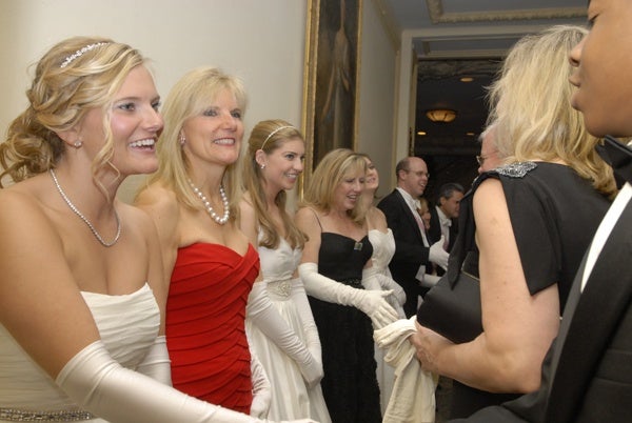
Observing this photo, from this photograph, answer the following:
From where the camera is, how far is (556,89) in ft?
4.86

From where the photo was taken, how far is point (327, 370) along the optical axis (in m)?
3.53

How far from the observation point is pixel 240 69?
11.2 ft

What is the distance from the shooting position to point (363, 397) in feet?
11.5

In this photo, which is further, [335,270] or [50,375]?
[335,270]

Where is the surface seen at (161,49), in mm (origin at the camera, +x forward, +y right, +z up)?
(2617, -671, 703)

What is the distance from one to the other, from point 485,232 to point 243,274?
116cm

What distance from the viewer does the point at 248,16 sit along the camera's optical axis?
3.48 m

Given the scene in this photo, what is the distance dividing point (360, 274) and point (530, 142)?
265 cm

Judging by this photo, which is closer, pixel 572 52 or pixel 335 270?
pixel 572 52

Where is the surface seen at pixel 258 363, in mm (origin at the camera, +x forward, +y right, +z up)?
(2420, -231, -612)

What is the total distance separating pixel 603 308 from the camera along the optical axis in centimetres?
76

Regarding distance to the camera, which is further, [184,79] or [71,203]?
[184,79]

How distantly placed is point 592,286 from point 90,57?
1319 millimetres

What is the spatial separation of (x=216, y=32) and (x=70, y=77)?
1712 mm

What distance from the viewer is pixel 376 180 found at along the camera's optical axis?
4773 mm

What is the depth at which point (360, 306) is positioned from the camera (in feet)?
11.5

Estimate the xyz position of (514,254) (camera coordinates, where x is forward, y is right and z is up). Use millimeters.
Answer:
(1289, 425, -91)

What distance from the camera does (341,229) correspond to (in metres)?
4.12

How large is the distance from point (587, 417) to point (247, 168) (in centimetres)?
276

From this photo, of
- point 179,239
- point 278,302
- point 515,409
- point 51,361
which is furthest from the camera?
point 278,302

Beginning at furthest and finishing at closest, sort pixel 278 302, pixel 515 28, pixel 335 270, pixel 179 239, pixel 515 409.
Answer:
pixel 515 28 > pixel 335 270 > pixel 278 302 > pixel 179 239 > pixel 515 409

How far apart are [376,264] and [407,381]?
2491 mm
